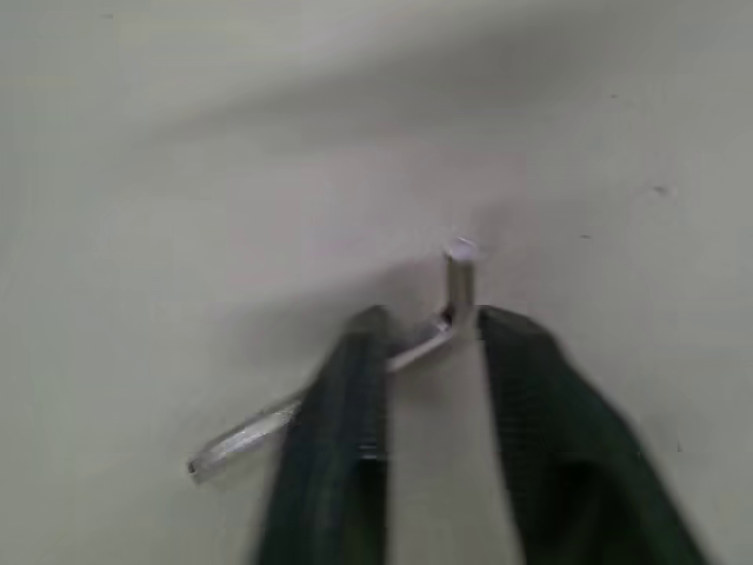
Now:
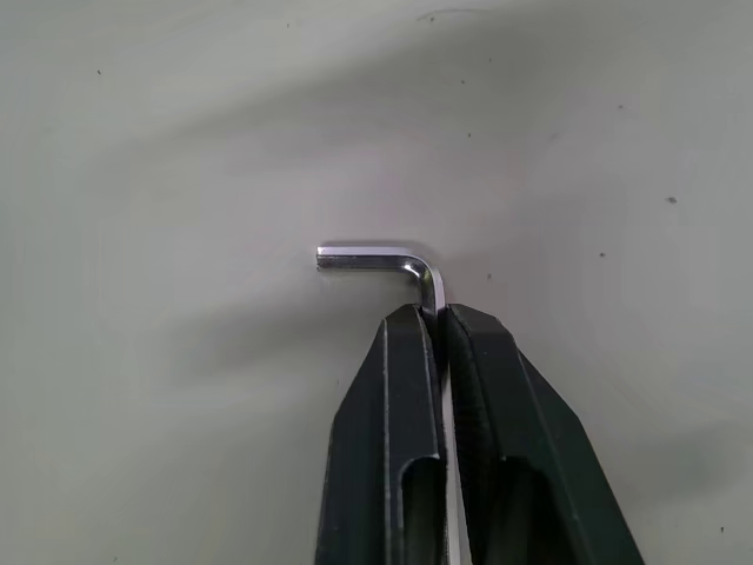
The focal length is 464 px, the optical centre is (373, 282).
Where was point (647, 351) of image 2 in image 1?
[616, 326]
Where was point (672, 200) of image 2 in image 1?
[655, 184]
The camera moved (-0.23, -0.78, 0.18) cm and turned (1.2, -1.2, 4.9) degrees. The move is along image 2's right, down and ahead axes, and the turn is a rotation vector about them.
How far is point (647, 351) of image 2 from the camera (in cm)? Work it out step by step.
Same point in image 1: (616, 326)
Lens distortion: small
With the camera's turn undone = (616, 326) rotated by (-1.2, 1.2, -4.9) degrees = (632, 315)
Shift in y = 315 - 351 = -36 px
Pixels from centre = 315 - 282 = 33 px
Depth = (focal length * move down - pixels from centre * move ahead) / shift = (464 * (-0.78) - 33 * 0.18) / (-36) = (-361.92 - 5.94) / (-36) = -367.86 / (-36) = 10.2 cm
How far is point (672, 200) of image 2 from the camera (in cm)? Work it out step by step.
Same point in image 1: (655, 184)
Lens distortion: small
With the camera's turn undone = (655, 184) rotated by (-1.2, 1.2, -4.9) degrees = (658, 169)
Shift in y = 169 - 200 = -31 px
Pixels from centre = 169 - 282 = -113 px
Depth = (focal length * move down - pixels from centre * move ahead) / shift = (464 * (-0.78) - (-113) * 0.18) / (-31) = (-361.92 - (-20.34)) / (-31) = -341.58 / (-31) = 11.0 cm
